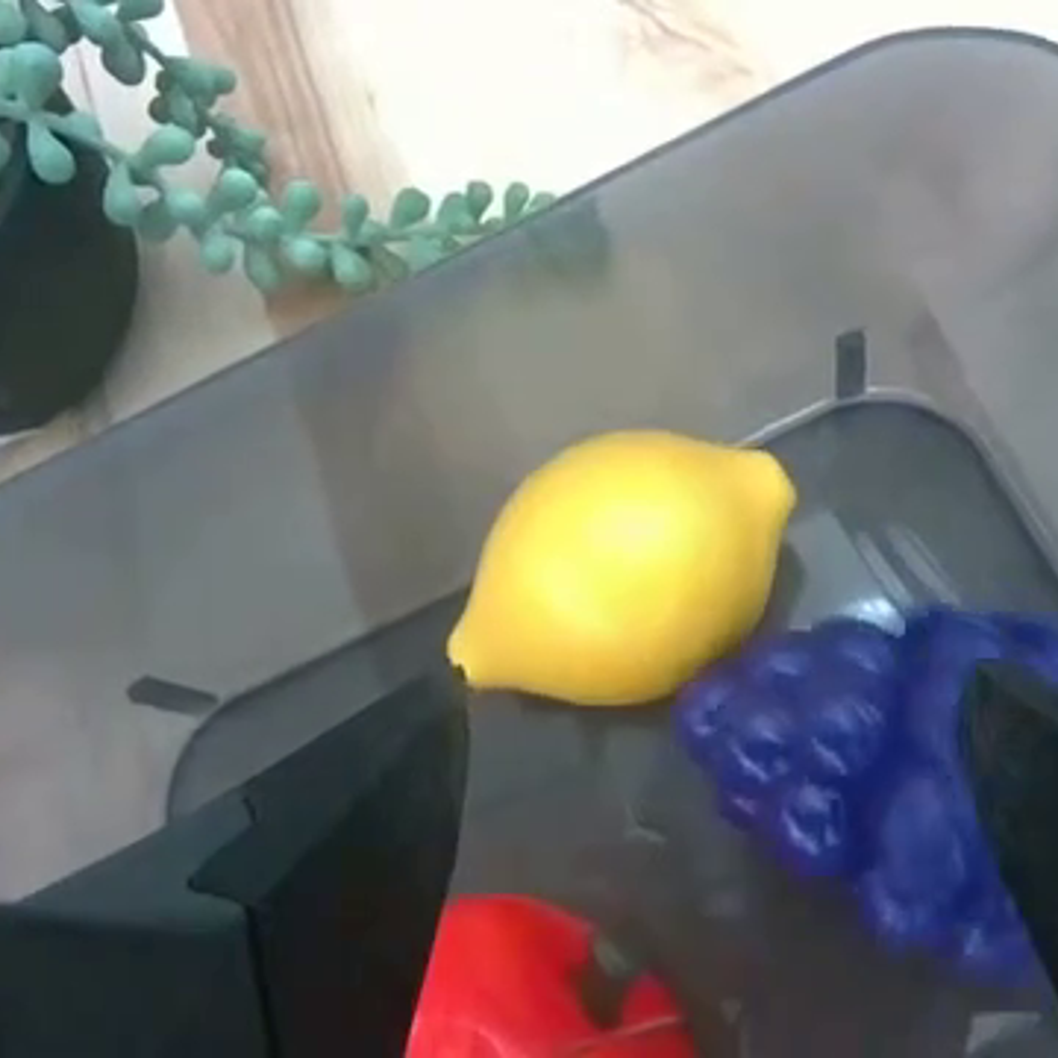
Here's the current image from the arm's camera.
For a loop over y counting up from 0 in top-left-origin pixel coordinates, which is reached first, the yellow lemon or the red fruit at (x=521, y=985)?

the yellow lemon

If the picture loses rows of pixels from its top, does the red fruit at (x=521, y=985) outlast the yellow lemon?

yes

